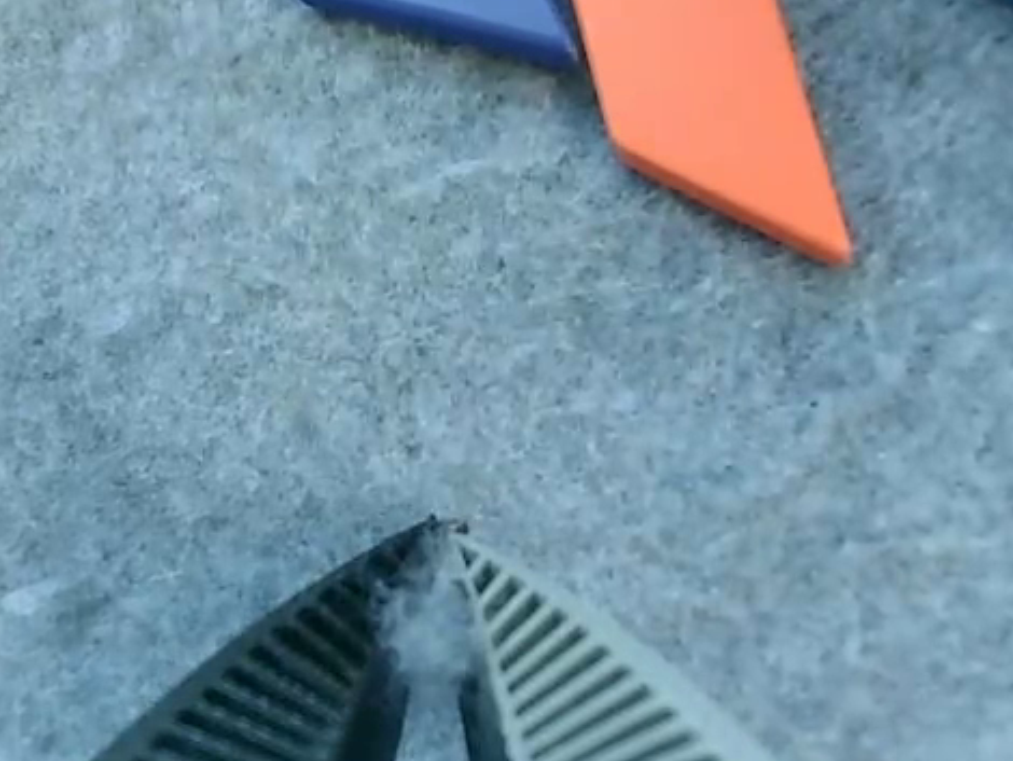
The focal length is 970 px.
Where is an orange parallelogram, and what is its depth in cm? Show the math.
Pixel: (686, 39)
Edges: (600, 99), (790, 42)
Apparent size = √((790 − 600)² + (99 − 42)²) = 198 px
True size ≈ 2.5 cm
Depth = focal length × true size ÷ apparent size = 970 × 2.5 ÷ 198 = 12.2 cm
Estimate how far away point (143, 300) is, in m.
0.159
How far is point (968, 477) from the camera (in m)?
0.123
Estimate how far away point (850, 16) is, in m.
0.132
